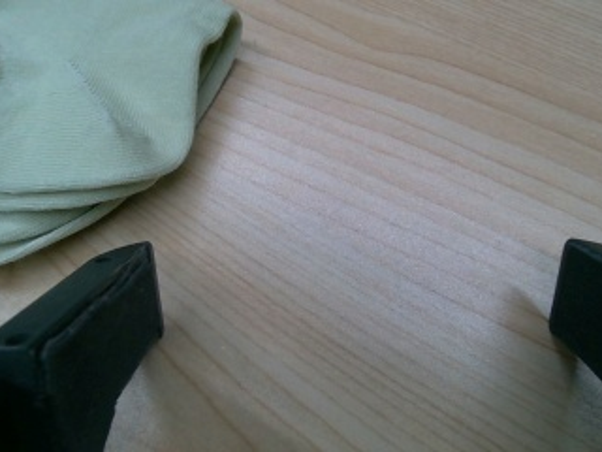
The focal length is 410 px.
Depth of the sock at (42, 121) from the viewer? 10.6cm
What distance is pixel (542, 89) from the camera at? 12.9cm
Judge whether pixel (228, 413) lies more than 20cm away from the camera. No
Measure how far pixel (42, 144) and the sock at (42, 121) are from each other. 0.8cm
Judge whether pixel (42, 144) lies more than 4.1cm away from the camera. Yes
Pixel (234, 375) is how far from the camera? 9.5cm
